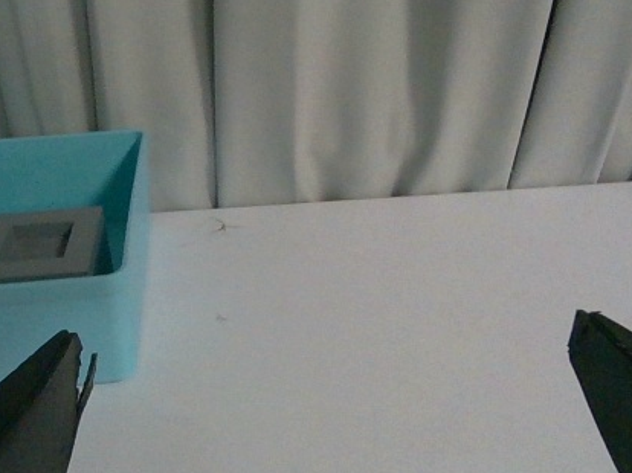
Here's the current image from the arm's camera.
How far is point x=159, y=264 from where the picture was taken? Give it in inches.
about 21.7 in
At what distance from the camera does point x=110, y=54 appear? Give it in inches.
about 20.1 in
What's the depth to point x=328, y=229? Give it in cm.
about 60.6 cm
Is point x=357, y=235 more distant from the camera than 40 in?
no
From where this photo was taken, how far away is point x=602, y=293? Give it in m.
about 0.539 m
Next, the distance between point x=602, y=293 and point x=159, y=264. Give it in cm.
about 38.4 cm
